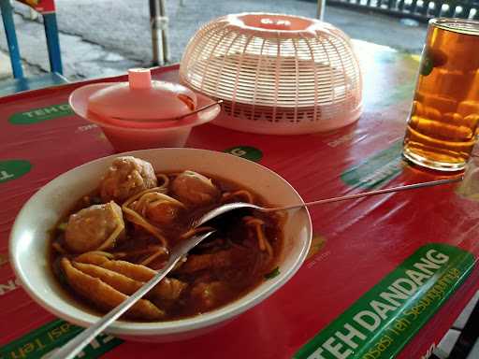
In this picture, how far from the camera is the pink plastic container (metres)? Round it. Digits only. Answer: 0.55
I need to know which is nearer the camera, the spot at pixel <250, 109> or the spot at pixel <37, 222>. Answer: spot at pixel <37, 222>
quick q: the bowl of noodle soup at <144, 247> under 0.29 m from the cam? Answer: No.
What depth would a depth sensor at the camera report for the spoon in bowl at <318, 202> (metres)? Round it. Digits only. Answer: 0.46
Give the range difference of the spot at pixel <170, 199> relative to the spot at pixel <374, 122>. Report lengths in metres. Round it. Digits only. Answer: -0.25
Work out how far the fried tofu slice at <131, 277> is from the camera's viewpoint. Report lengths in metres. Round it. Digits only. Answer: 0.39
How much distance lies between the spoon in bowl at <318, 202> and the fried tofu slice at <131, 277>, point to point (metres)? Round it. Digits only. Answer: 0.14
